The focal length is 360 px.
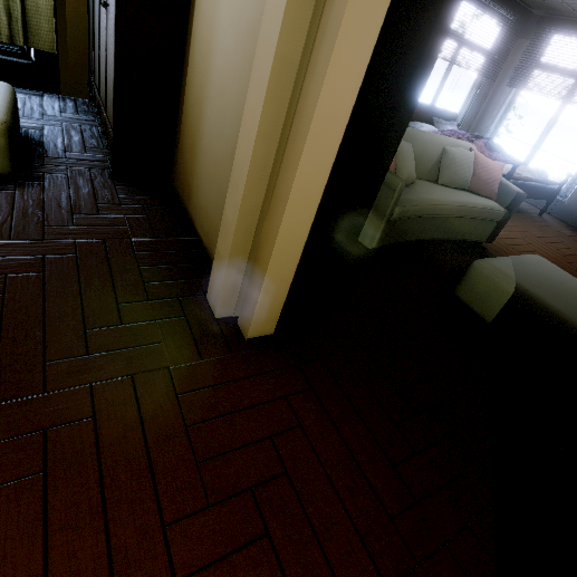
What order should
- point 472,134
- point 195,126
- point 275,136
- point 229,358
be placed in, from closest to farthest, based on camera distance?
point 275,136 → point 229,358 → point 195,126 → point 472,134

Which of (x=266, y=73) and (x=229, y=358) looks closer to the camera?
(x=266, y=73)

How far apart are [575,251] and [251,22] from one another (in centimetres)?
515

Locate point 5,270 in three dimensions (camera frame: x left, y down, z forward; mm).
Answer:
(1331, -92, 1734)

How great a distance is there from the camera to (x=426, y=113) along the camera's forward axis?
621cm

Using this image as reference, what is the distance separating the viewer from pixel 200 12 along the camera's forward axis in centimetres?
206

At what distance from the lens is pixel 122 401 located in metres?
1.40

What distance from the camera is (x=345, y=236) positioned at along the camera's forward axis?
175cm

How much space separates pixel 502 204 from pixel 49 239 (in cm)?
391

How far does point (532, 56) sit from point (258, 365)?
7.49 meters

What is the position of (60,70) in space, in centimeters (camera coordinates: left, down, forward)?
(241, -232, 371)

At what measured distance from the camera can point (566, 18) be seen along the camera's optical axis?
5.46m

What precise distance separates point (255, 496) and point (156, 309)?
962 millimetres

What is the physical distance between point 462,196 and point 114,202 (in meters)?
3.02

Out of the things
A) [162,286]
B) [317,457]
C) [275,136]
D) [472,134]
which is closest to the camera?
[275,136]

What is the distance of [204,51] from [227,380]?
74.0 inches

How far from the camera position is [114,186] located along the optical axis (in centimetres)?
262

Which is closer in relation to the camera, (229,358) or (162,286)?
(229,358)

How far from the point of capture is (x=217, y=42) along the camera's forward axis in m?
1.89

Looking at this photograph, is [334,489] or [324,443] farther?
[324,443]

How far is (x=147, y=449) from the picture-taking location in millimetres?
1294

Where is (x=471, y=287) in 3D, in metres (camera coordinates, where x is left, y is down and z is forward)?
(-1.32, -0.01, 2.53)

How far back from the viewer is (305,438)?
1482 mm
